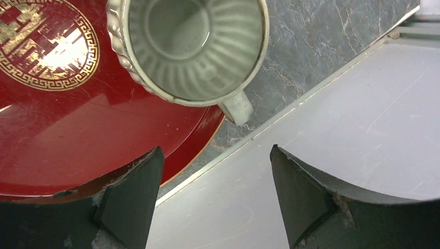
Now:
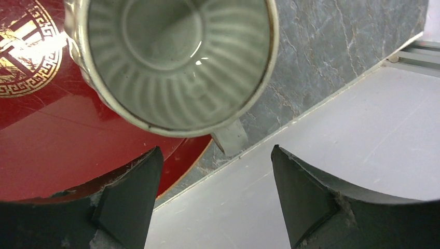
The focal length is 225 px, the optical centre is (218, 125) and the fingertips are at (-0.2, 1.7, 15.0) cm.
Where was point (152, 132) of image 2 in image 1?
[176, 103]
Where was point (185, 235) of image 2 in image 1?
[207, 207]
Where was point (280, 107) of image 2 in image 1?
[284, 87]
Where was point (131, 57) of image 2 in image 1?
[153, 50]
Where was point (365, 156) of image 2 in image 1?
[367, 127]
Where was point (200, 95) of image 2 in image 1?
[211, 77]
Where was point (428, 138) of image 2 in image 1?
[427, 105]
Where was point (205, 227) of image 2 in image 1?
[224, 200]
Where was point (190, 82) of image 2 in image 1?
[202, 68]
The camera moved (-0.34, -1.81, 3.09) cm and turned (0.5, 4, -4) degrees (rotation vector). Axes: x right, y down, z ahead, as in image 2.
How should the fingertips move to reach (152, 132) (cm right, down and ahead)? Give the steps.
Match in image 1: (176, 103)
Lens distortion: small
Corrected for the turn = (176, 103) rotated by (-0.5, -4, 4) degrees = (161, 101)
Disparity in y = 101 − 132 = -31 px
Pixels from centre = 101 − 125 = -24 px
Depth = (focal length × move down − pixels from centre × move ahead) ÷ disparity = (225 × (-1.81) − (-24) × 3.09) ÷ (-31) = (-407.25 − (-74.16)) ÷ (-31) = -333.09 ÷ (-31) = 10.7 cm
Right of the camera = (x − centre x) × depth ÷ focal length = (152 − 218) × 10.7 ÷ 225 = -3.1 cm
Down from the camera = (y − centre y) × depth ÷ focal length = (132 − 125) × 10.7 ÷ 225 = 0.3 cm
Offset = (right, down, depth) − fingertips = (-3.1, 0.3, 10.7) − (-0.2, 1.7, 15.0) = (-2.9, -1.4, -4.3) cm
If I closed now, would that point be between the fingertips? no
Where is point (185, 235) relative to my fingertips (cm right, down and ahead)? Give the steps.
Match in image 1: (207, 207)
Lens distortion: small
Corrected for the turn = (207, 207) rotated by (-0.5, -4, 4) degrees = (185, 208)
Disparity in y = 208 − 235 = -27 px
Pixels from centre = 208 − 125 = 83 px
Depth = (focal length × move down − pixels from centre × move ahead) ÷ disparity = (225 × (-1.81) − 83 × 3.09) ÷ (-27) = (-407.25 − 256.47) ÷ (-27) = -663.72 ÷ (-27) = 24.6 cm
Right of the camera ≈ -3.7 cm
Down from the camera ≈ 12.2 cm
Offset = (right, down, depth) − fingertips = (-3.7, 12.2, 24.6) − (-0.2, 1.7, 15.0) = (-3.5, 10.5, 9.6) cm
If I closed now, would that point be between the fingertips? no
